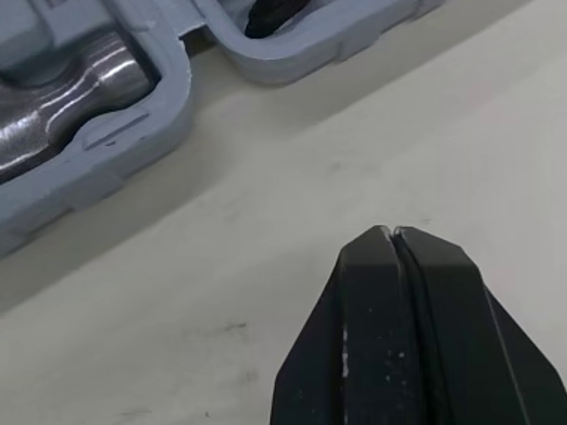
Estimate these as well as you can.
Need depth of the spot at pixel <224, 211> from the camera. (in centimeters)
14.4
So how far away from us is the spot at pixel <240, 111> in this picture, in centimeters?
15.0
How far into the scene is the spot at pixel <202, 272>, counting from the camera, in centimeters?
14.1
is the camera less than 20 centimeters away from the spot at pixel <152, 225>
yes
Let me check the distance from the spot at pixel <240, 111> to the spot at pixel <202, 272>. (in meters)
0.042
